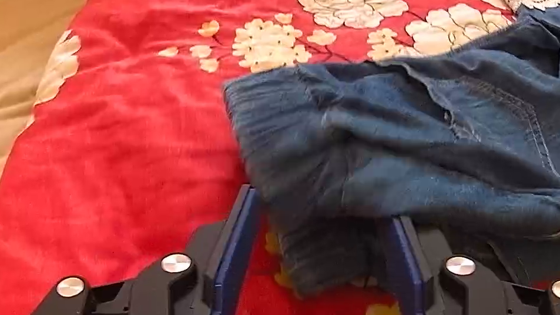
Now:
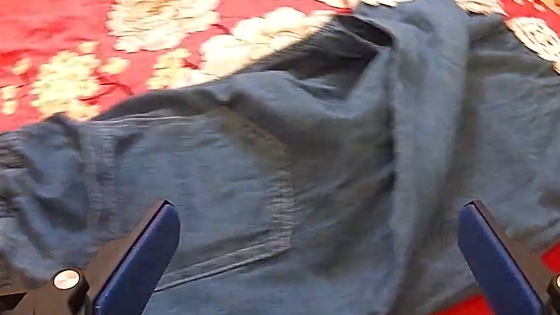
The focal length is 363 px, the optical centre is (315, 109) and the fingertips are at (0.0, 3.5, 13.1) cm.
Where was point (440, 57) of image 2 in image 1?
out of view
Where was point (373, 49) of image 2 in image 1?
[558, 43]
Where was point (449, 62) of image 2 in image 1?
out of view
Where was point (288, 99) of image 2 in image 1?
[525, 73]
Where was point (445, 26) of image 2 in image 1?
out of view
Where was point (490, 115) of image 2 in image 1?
out of view
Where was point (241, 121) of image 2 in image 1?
[489, 87]
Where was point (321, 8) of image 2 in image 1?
[489, 8]
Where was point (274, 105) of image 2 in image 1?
[520, 76]
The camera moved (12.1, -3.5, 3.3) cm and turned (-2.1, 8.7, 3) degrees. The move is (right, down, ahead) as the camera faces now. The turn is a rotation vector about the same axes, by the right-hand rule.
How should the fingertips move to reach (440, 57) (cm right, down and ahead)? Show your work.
Same point in image 1: out of view, so can't triangulate
Depth by eye: about 25.5 cm
Right of the camera: about 9.2 cm
Down from the camera: about -3.9 cm
From the fingertips = (right, down, depth) - fingertips = (9.2, -3.9, 25.5) - (0.0, 3.5, 13.1) = (9.2, -7.4, 12.4) cm
Between the fingers? no
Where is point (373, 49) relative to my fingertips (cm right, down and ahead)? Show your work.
Same point in image 1: (558, 43)
Lens distortion: too large to triangulate
Depth by eye: about 24.3 cm
Right of the camera = (x - centre x) * depth / focal length = (373 - 315) * 24.3 / 363 = 3.9 cm
Down from the camera = (y - centre y) * depth / focal length = (49 - 109) * 24.3 / 363 = -4.0 cm
From the fingertips = (right, down, depth) - fingertips = (3.9, -4.0, 24.3) - (0.0, 3.5, 13.1) = (3.9, -7.5, 11.2) cm
Between the fingers? no
